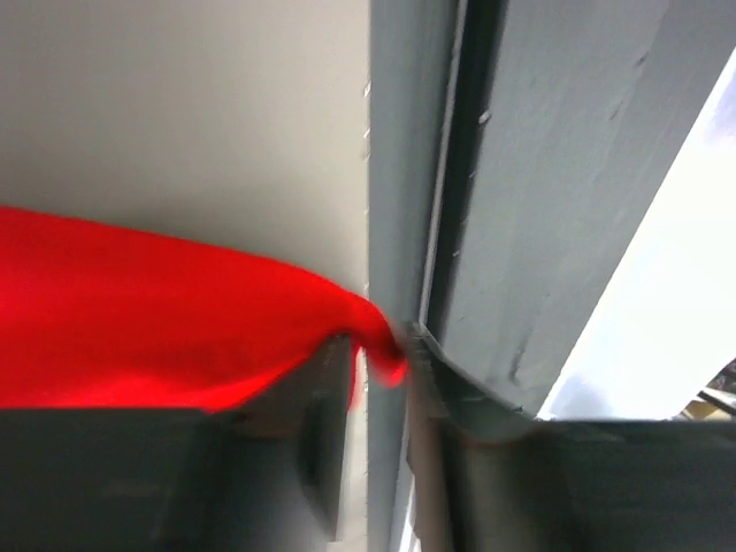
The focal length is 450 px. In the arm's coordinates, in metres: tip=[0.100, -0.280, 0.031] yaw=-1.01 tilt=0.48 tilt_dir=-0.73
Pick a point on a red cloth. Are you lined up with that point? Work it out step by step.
Red cloth: at (119, 316)
Going straight down, the gripper lands at: (376, 334)
Offset right in the picture ≈ -0.069 m
Offset up in the picture ≈ 0.027 m
Picture right, in the arm's axes = (cos(yaw), sin(yaw)) = (cos(-1.01), sin(-1.01)) = (0.532, -0.847)
Picture up, in the arm's axes = (-sin(yaw), cos(yaw)) = (0.847, 0.532)
Move = offset right * picture right + offset up * picture up = -0.069 * (0.532, -0.847) + 0.027 * (0.847, 0.532) = (-0.014, 0.073) m
Goal = tip + move = (0.100, -0.280) + (-0.014, 0.073) = (0.086, -0.207) m
Length of the move = sqrt((-0.014)^2 + 0.073^2) = 0.074 m
Lined up (within 0.02 m)? 0.074 >= 0.02, so no
